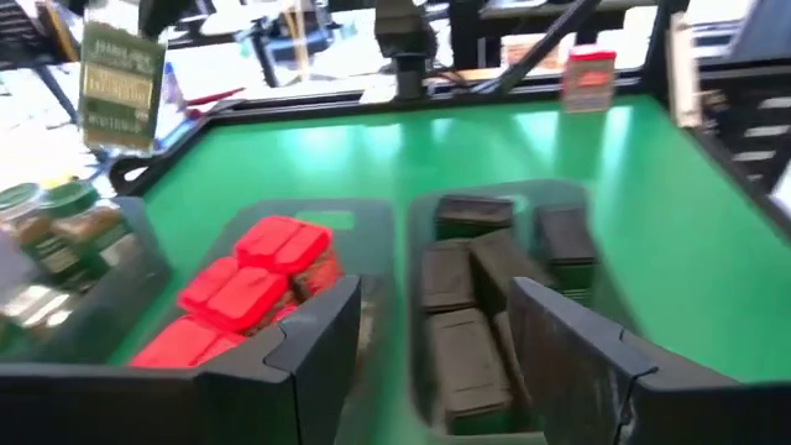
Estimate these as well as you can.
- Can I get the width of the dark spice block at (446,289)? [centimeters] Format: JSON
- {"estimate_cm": 3}
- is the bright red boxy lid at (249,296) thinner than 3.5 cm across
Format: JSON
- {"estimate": false}
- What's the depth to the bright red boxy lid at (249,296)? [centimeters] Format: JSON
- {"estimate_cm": 26}
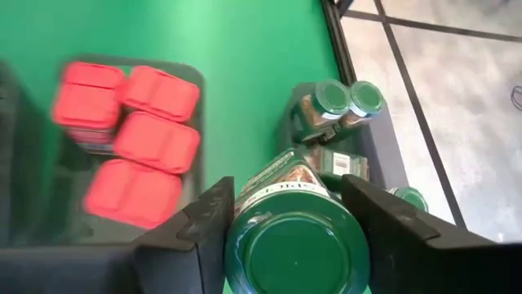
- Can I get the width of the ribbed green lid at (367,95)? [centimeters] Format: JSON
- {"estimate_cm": 5}
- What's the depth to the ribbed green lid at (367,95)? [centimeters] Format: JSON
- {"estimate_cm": 32}
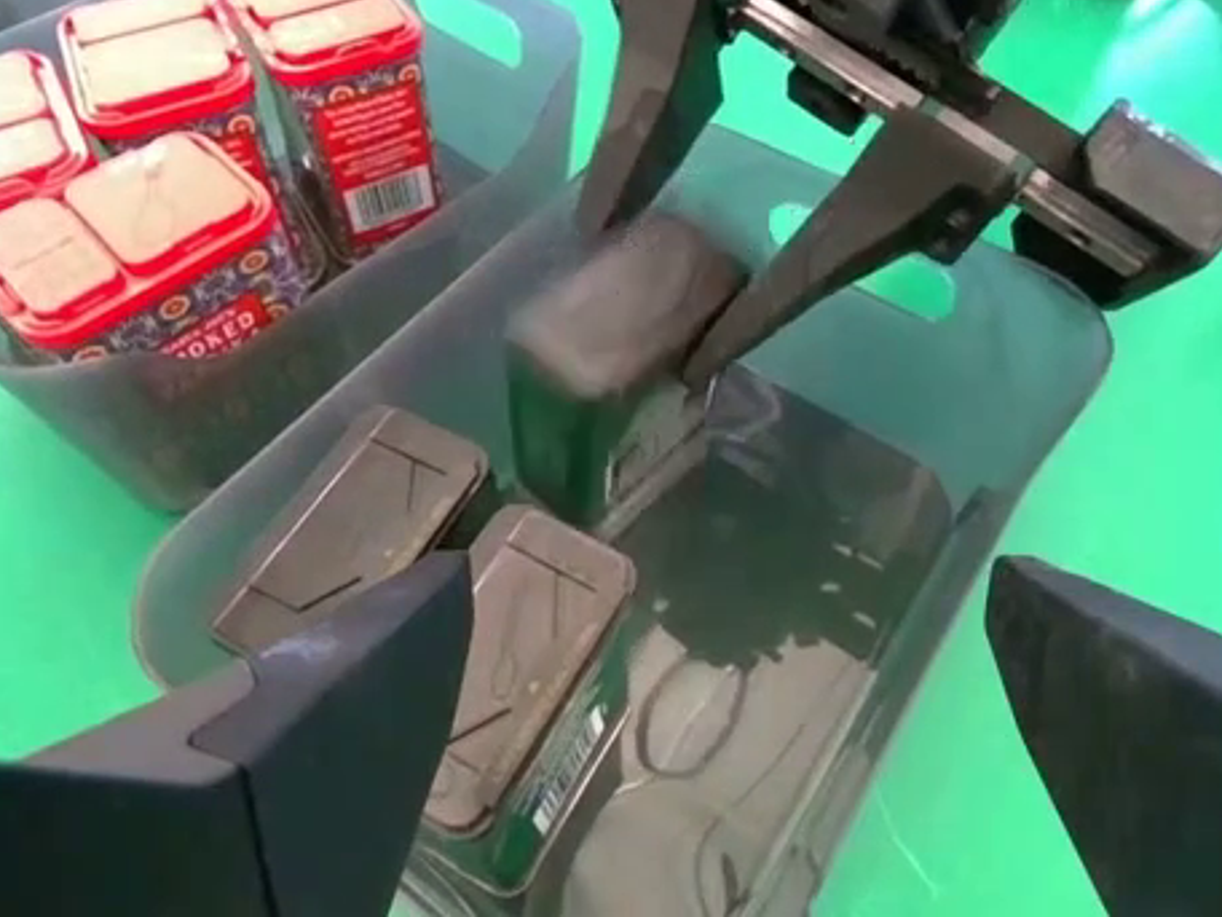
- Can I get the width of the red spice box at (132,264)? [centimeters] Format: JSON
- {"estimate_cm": 7}
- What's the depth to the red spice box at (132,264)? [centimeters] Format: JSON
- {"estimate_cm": 20}
